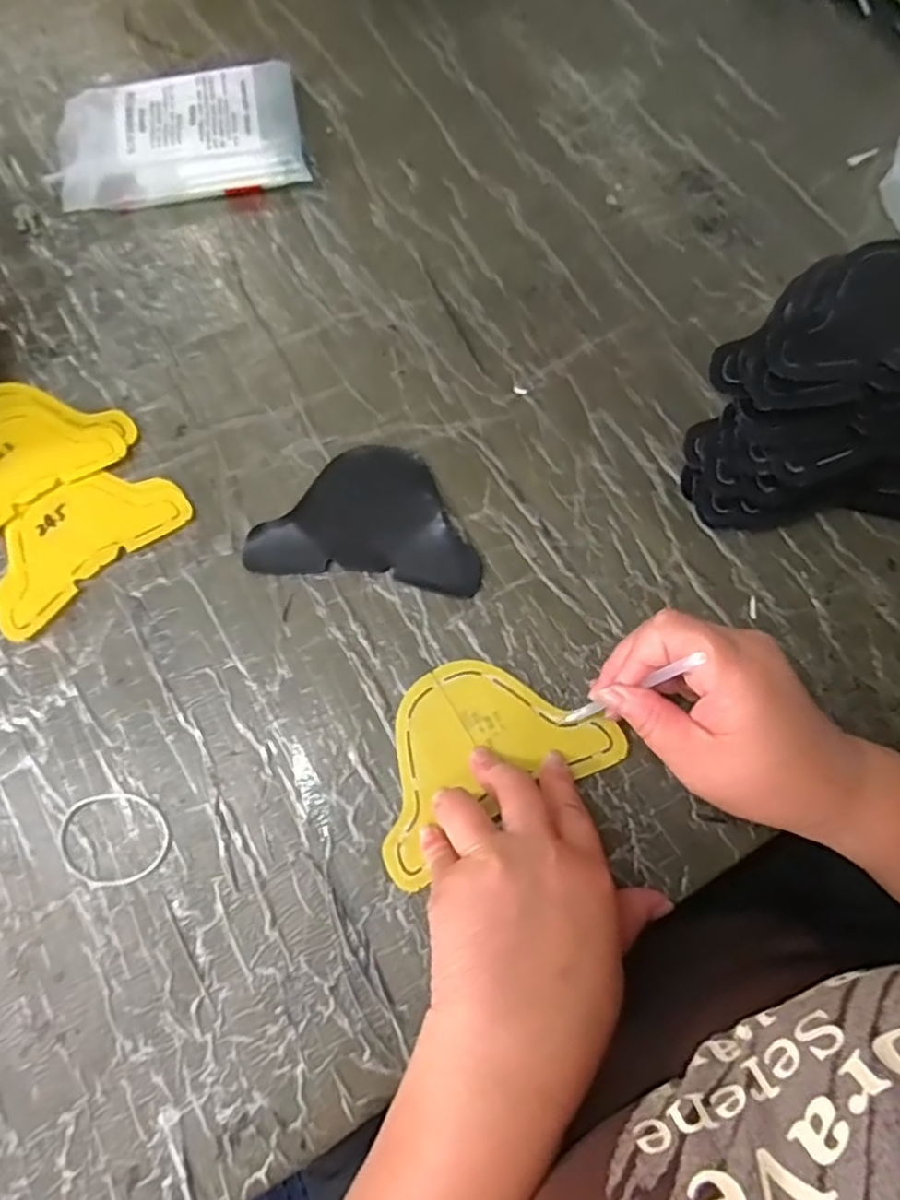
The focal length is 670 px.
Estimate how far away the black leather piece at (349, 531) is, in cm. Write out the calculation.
Endpoints: (245, 537), (483, 566)
Real size ~ 14.9 cm
Size in the image = sqrt((483 - 245)**2 + (566 - 537)**2) = 240 px
Depth = focal length * real size / size in the image = 670 * 14.9 / 240 = 41.6 cm
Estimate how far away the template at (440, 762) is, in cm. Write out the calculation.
Endpoints: (387, 875), (617, 724)
Real size ~ 15.1 cm
Size in the image = sqrt((617 - 387)**2 + (875 - 724)**2) = 275 px
Depth = focal length * real size / size in the image = 670 * 15.1 / 275 = 36.8 cm
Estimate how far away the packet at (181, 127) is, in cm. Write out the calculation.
Endpoints: (52, 175), (302, 137)
Real size ~ 18.7 cm
Size in the image = sqrt((302 - 52)**2 + (175 - 137)**2) = 253 px
Depth = focal length * real size / size in the image = 670 * 18.7 / 253 = 49.5 cm
